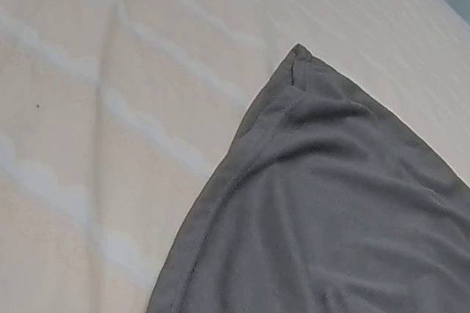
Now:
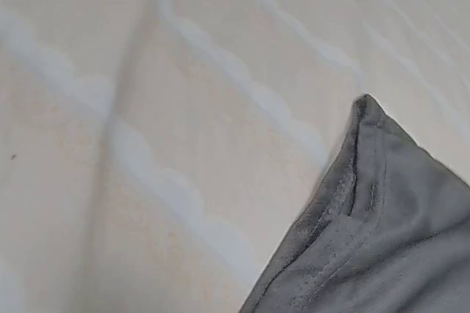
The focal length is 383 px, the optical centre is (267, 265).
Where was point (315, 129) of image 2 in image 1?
[238, 86]
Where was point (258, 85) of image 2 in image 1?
[193, 61]
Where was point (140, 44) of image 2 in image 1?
[110, 39]
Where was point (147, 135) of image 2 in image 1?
[124, 92]
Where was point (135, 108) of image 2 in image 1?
[113, 77]
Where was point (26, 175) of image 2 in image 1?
[49, 115]
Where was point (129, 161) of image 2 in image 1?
[114, 107]
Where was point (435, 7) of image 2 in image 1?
[333, 0]
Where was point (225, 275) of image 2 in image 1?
[187, 171]
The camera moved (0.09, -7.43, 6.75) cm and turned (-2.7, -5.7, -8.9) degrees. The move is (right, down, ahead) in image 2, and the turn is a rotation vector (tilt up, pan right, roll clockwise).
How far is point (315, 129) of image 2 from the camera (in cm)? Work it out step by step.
Match in image 1: (238, 86)
Lens distortion: too large to triangulate
Depth by eye: about 19.9 cm
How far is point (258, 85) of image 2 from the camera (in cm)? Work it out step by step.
Match in image 1: (193, 61)
Lens distortion: too large to triangulate
Depth by eye: about 19.0 cm
